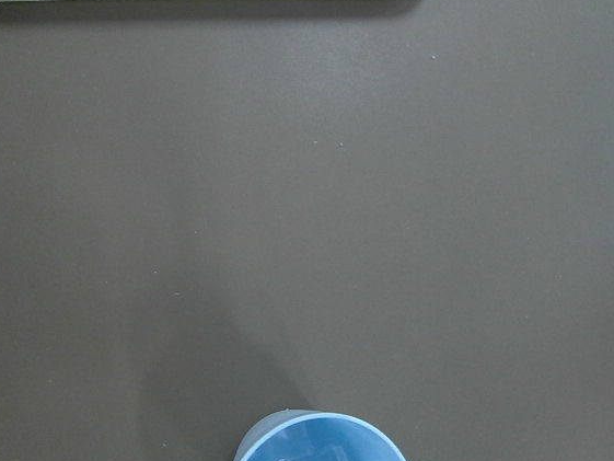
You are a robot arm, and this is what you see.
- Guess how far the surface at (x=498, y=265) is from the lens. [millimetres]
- roughly 312 millimetres
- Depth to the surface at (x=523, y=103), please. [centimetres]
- roughly 34 centimetres
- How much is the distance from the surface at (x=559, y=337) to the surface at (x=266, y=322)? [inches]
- roughly 7 inches
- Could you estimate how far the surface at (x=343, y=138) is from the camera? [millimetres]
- roughly 308 millimetres
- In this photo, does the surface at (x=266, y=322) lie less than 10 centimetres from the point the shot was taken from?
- no
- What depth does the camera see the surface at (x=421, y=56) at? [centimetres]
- roughly 33 centimetres
